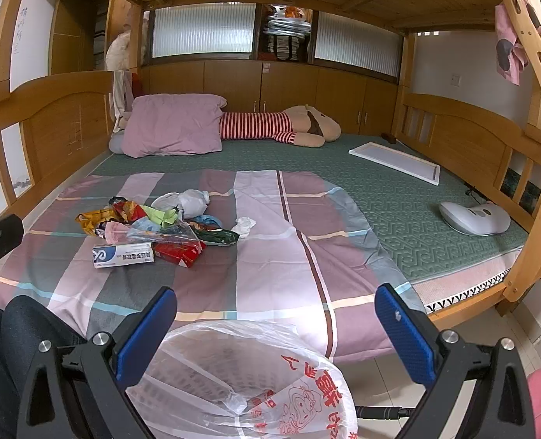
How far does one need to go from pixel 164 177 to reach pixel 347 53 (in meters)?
1.51

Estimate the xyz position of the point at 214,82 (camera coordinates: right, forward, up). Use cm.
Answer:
(-37.3, 136.3, 89.9)

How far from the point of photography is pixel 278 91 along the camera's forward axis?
4.734 ft

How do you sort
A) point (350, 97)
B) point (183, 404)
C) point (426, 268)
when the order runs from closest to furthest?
point (183, 404)
point (426, 268)
point (350, 97)

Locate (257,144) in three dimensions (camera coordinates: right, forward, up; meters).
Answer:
(-0.069, 1.174, 0.380)

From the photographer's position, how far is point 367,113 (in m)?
1.58

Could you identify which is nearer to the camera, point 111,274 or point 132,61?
point 111,274

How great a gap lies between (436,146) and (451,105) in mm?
294

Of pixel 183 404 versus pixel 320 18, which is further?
pixel 320 18

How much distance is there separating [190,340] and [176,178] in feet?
2.01

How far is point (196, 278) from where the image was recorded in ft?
1.37

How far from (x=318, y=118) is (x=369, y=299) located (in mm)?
1117

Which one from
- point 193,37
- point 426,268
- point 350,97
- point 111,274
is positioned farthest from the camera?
point 350,97

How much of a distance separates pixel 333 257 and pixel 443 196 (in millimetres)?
716

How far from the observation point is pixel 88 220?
431mm

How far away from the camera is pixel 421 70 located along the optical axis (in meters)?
1.25

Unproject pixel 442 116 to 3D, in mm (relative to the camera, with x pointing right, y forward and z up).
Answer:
(1062, 1102, 646)

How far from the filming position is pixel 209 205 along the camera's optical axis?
2.092 feet

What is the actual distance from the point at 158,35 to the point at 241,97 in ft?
2.62

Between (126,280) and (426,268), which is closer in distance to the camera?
(126,280)

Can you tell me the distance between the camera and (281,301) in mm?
389

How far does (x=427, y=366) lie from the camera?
5.5cm

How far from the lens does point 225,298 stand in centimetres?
38.4
